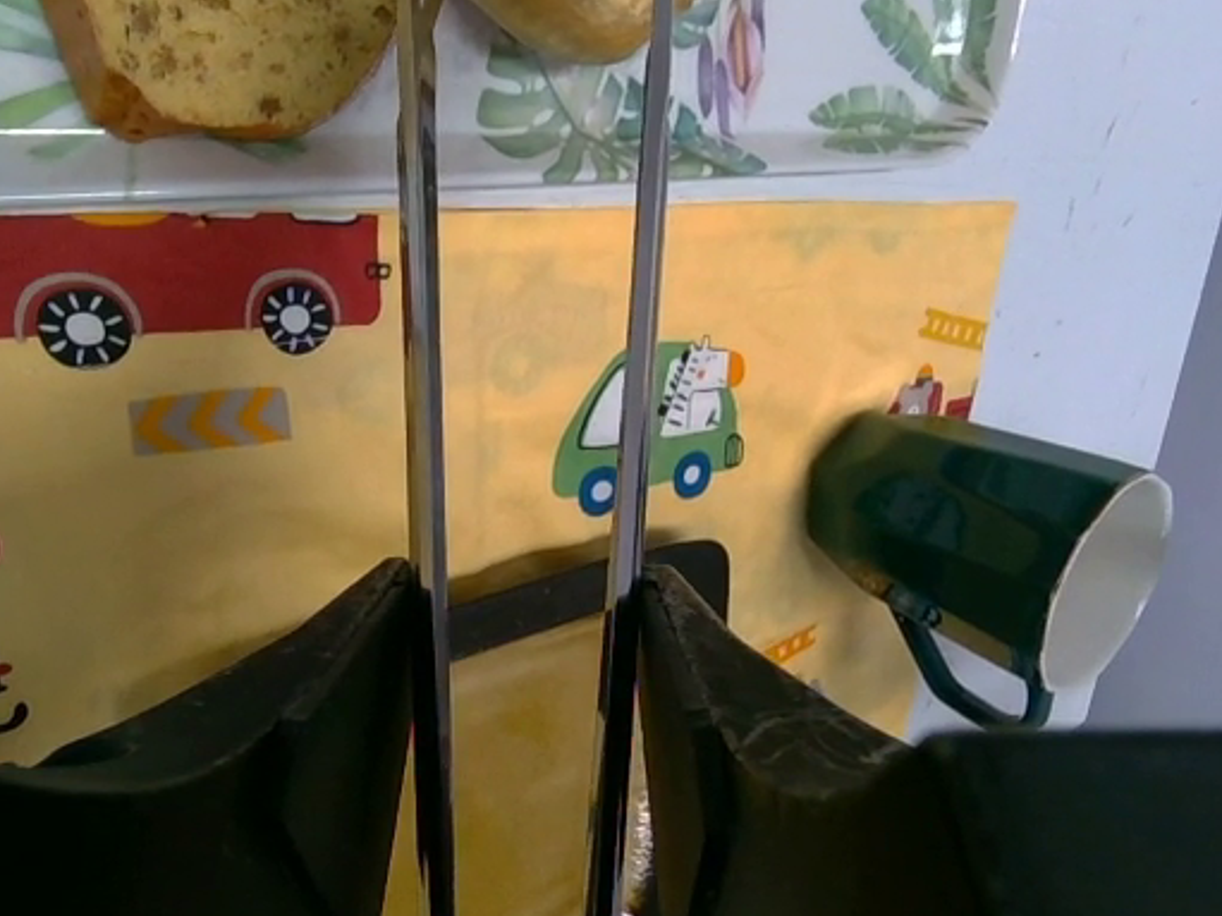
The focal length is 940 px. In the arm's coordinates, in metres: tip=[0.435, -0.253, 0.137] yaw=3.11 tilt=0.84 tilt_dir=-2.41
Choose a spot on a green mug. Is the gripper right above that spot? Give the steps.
Green mug: pixel (1012, 546)
Where the gripper would land: (252, 424)
Error right in the image ≈ 0.215 m
Error up in the image ≈ -0.060 m
Image right, in the arm's axes = (cos(yaw), sin(yaw)) = (cos(3.11), sin(3.11)) = (-1.000, 0.032)
Image up, in the arm's axes = (-sin(yaw), cos(yaw)) = (-0.032, -1.000)
Move = error right × image right + error up × image up = 0.215 × (-1.000, 0.032) + (-0.060) × (-0.032, -1.000) = (-0.213, 0.067) m
Target = tip + move = (0.435, -0.253) + (-0.213, 0.067) = (0.222, -0.186) m
Length of the move = √((-0.213)² + 0.067²) = 0.223 m
Lined up (within 0.02 m)? 0.223 ≥ 0.02, so no
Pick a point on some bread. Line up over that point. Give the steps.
Bread: pixel (230, 15)
Where the gripper would land: (252, 424)
Error right in the image ≈ -0.007 m
Error up in the image ≈ 0.089 m
Image right, in the arm's axes = (cos(yaw), sin(yaw)) = (cos(3.11), sin(3.11)) = (-1.000, 0.032)
Image up, in the arm's axes = (-sin(yaw), cos(yaw)) = (-0.032, -1.000)
Move = error right × image right + error up × image up = -0.007 × (-1.000, 0.032) + 0.089 × (-0.032, -1.000) = (0.004, -0.089) m
Target = tip + move = (0.435, -0.253) + (0.004, -0.089) = (0.439, -0.342) m
Length of the move = √(0.004² + (-0.089)²) = 0.089 m
Already lined up (within 0.02 m)? 0.089 ≥ 0.02, so no
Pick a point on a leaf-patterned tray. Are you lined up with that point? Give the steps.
Leaf-patterned tray: pixel (852, 60)
Where the gripper would land: (252, 424)
Error right in the image ≈ 0.214 m
Error up in the image ≈ 0.094 m
Image right, in the arm's axes = (cos(yaw), sin(yaw)) = (cos(3.11), sin(3.11)) = (-1.000, 0.032)
Image up, in the arm's axes = (-sin(yaw), cos(yaw)) = (-0.032, -1.000)
Move = error right × image right + error up × image up = 0.214 × (-1.000, 0.032) + 0.094 × (-0.032, -1.000) = (-0.217, -0.087) m
Target = tip + move = (0.435, -0.253) + (-0.217, -0.087) = (0.218, -0.340) m
Length of the move = √((-0.217)² + (-0.087)²) = 0.234 m
Lined up (within 0.02 m)? 0.234 ≥ 0.02, so no
